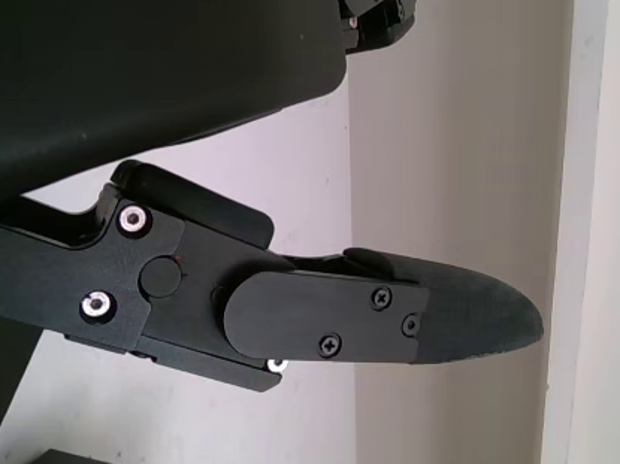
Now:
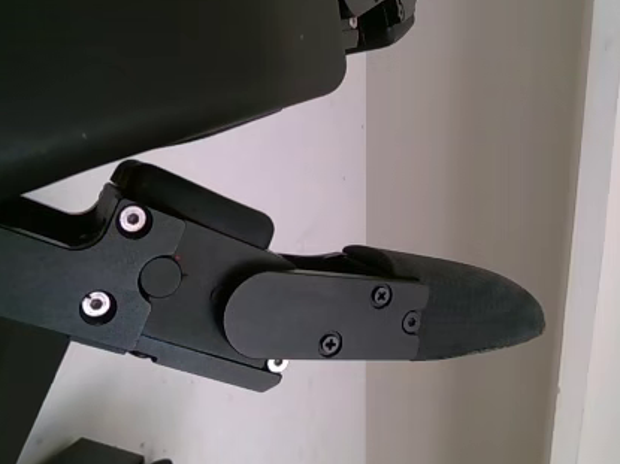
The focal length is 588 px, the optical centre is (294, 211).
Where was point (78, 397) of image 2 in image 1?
[47, 408]
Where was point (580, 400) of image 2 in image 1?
[569, 400]
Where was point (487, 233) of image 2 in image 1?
[475, 233]
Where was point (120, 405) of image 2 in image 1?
[94, 414]
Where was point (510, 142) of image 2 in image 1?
[496, 141]
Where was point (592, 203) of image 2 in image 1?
[578, 202]
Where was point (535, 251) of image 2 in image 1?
[523, 250]
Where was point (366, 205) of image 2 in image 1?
[354, 205]
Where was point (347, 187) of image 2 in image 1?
[333, 188]
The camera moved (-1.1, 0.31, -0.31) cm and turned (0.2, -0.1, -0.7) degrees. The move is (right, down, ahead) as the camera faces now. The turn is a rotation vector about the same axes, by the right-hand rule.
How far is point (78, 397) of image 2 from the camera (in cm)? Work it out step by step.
Same point in image 1: (47, 408)
Lens distortion: small
Without the rotation = (47, 408) rotated by (-0.2, 0.1, 0.7) degrees = (46, 407)
Disparity in x = 46 - 78 = -32 px
Pixels from centre = 46 - 294 = -248 px
Depth = (focal length · move right - pixels from centre · move ahead) / disparity = (588 · (-1.1) - (-248) · (-0.31)) / (-32) = (-646.8 - 76.88) / (-32) = -723.68 / (-32) = 22.6 cm
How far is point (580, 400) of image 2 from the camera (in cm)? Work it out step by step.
Same point in image 1: (569, 400)
Lens distortion: small
Without the rotation = (569, 400) rotated by (-0.2, 0.1, 0.7) degrees = (568, 406)
Disparity in x = 568 - 580 = -12 px
Pixels from centre = 568 - 294 = 274 px
Depth = (focal length · move right - pixels from centre · move ahead) / disparity = (588 · (-1.1) - 274 · (-0.31)) / (-12) = (-646.8 - (-84.94)) / (-12) = -561.86 / (-12) = 46.8 cm
